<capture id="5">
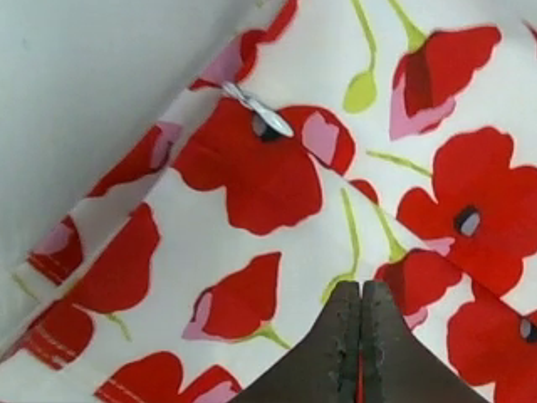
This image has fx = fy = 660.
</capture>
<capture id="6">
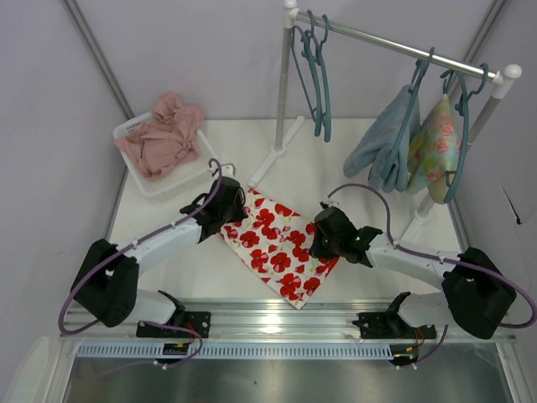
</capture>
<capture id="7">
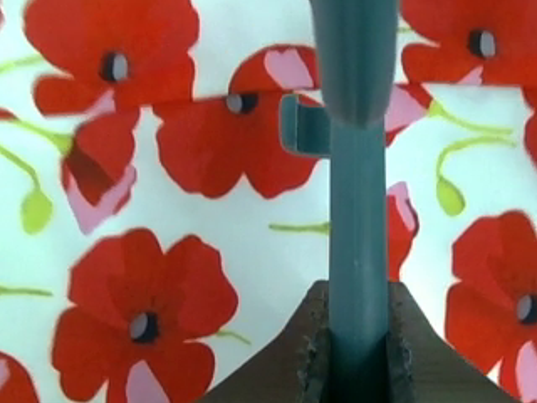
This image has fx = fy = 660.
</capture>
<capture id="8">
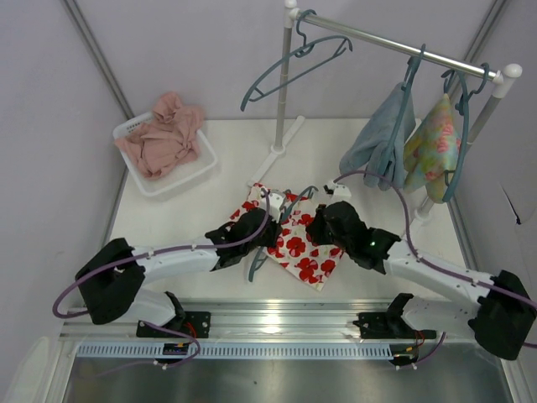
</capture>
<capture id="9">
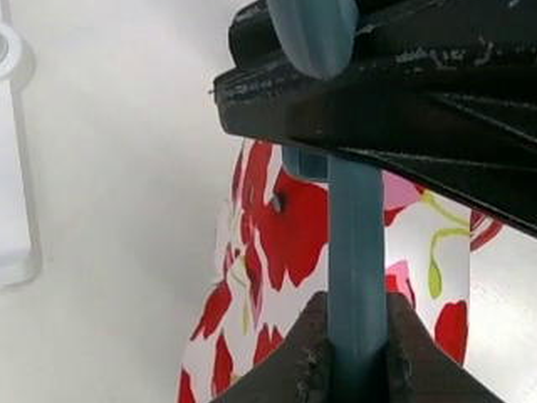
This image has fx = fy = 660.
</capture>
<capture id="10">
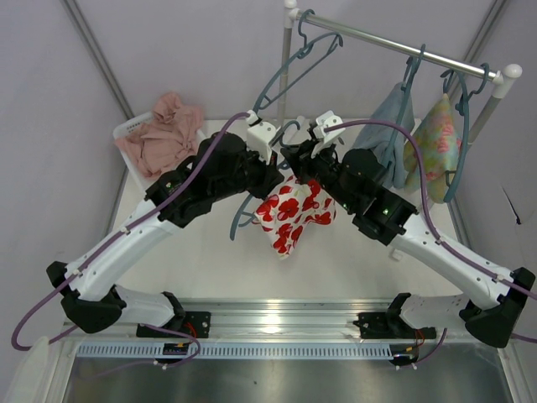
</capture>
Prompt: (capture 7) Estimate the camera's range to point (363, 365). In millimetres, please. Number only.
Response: 101

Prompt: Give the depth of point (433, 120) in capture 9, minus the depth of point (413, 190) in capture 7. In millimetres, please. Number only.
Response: -135

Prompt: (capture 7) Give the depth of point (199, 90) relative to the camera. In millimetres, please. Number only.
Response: 231

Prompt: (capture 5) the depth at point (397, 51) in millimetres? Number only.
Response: 225

